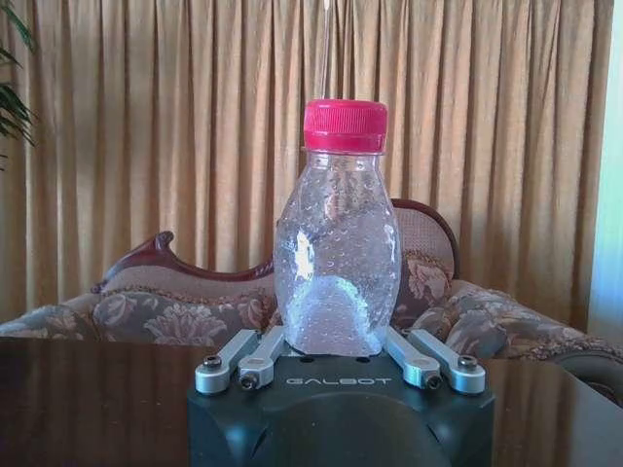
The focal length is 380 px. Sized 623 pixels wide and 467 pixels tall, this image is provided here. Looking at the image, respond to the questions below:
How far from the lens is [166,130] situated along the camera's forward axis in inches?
89.43

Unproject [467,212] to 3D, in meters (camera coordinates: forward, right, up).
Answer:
(2.277, 0.962, 0.140)

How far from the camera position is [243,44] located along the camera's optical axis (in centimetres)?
222.0

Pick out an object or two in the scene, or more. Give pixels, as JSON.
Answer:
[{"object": "bottle", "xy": [336, 253]}]

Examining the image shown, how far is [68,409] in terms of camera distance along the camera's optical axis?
1.322 ft

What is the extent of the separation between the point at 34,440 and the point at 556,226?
8.550 ft

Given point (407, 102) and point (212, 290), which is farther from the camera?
point (407, 102)

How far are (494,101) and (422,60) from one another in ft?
1.60

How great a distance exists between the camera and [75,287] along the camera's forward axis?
233.7 cm

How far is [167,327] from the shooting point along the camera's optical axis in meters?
1.49

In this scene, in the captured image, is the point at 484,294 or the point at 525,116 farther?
the point at 525,116

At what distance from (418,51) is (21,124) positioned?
2214 mm

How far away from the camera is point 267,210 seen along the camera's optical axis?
229.6 centimetres

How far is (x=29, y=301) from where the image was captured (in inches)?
91.53

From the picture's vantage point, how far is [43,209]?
2313 mm

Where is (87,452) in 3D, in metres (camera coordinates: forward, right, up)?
(0.337, -0.197, -0.194)

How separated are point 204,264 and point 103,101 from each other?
1146 millimetres

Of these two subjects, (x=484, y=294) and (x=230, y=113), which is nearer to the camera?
(x=484, y=294)
